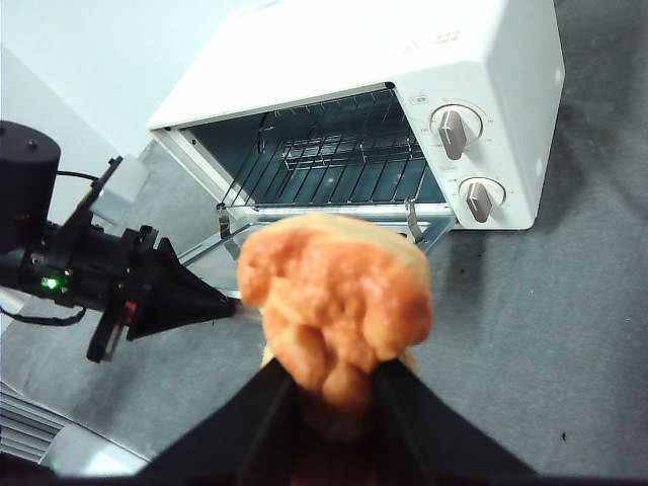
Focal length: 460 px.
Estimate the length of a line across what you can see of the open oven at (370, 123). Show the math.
Real size: about 40.4 cm
Opposite edges: (152, 134), (556, 115)
Size in pixels = sqrt((556 - 152)^2 + (134 - 115)^2) = 404 px
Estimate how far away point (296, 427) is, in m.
0.10
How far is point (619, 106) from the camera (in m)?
0.46
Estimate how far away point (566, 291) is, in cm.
37.4
